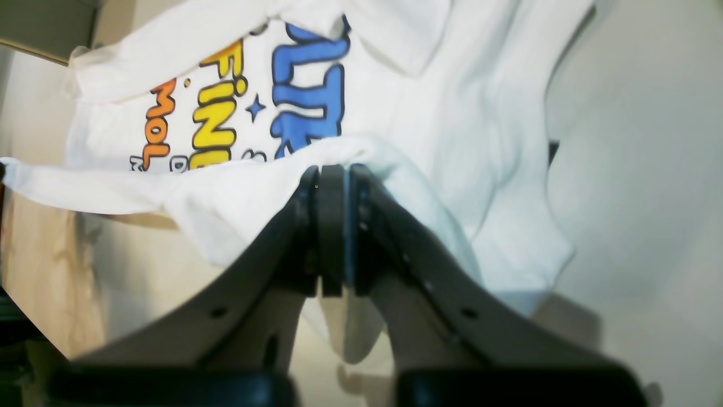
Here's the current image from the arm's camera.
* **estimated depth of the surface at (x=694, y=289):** 0.122 metres
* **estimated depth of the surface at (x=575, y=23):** 0.149 metres
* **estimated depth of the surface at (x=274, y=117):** 0.243 metres
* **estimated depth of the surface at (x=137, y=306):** 0.326 metres
